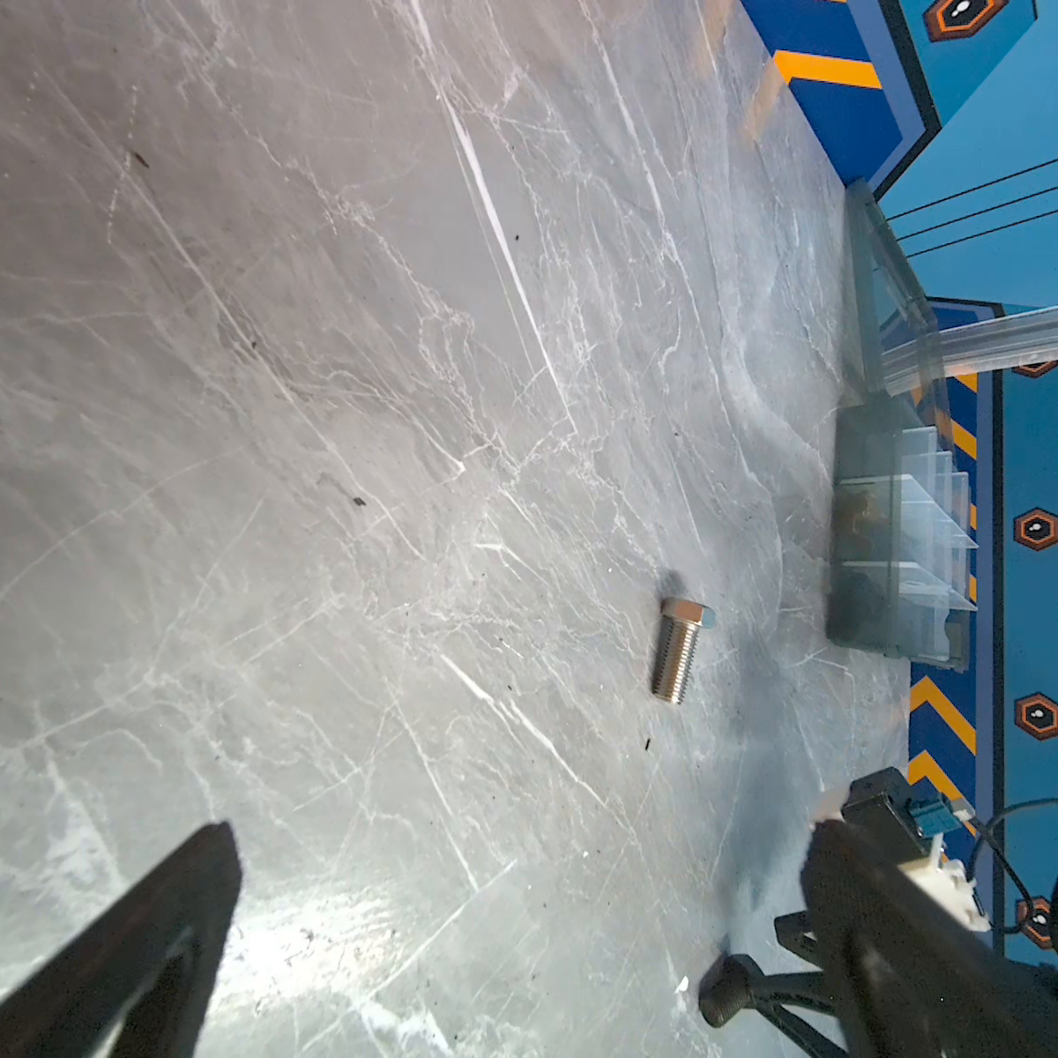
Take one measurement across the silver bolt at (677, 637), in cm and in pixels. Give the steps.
True size ≈ 5.1 cm
Endpoints: (654, 697), (692, 601)
Size in the image = √((692 − 654)² + (697 − 601)²) = 103 px
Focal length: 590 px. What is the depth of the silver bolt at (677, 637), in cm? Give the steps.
Distance = focal length × true size ÷ size in the image = 590 × 5.1 ÷ 103 = 29.2 cm
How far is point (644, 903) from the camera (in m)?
0.30
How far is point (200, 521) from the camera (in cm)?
16.3
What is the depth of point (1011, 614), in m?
0.69
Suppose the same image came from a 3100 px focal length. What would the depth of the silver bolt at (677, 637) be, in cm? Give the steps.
Distance = focal length × true size ÷ size in the image = 3100 × 5.1 ÷ 103 = 153.5 cm
